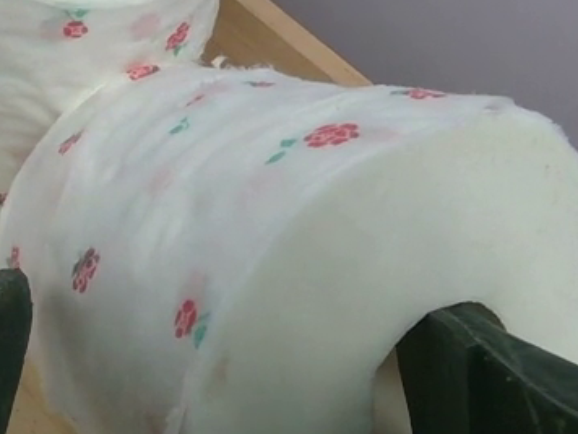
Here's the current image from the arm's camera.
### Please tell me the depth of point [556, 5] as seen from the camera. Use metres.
Roughly 0.334 metres

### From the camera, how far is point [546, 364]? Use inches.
Roughly 3.8 inches

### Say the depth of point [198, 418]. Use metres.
Roughly 0.109 metres

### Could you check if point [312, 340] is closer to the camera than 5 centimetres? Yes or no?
No

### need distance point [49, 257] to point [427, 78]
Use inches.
Roughly 10.9 inches

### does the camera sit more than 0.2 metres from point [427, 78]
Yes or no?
Yes

